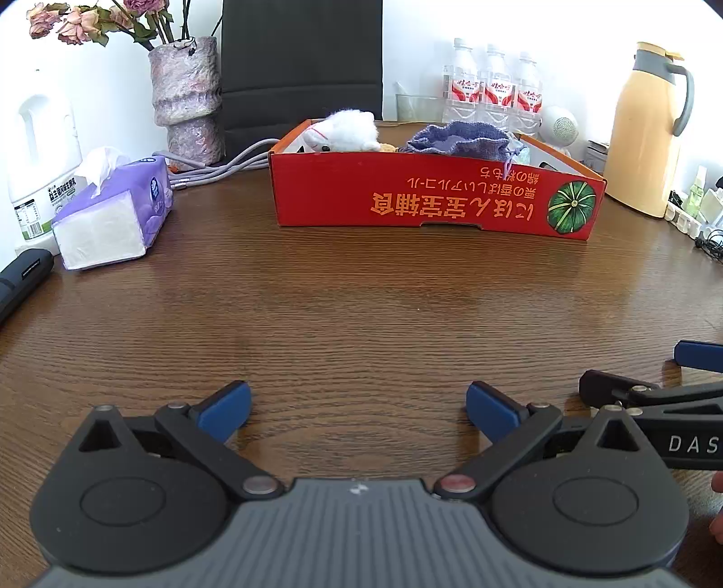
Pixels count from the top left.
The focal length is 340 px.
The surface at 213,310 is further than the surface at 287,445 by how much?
72 mm
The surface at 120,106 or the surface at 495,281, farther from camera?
The surface at 120,106
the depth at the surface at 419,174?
263 mm
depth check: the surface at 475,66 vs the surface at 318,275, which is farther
The surface at 475,66
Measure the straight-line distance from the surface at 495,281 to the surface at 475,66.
451 mm
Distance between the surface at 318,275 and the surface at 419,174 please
120 mm
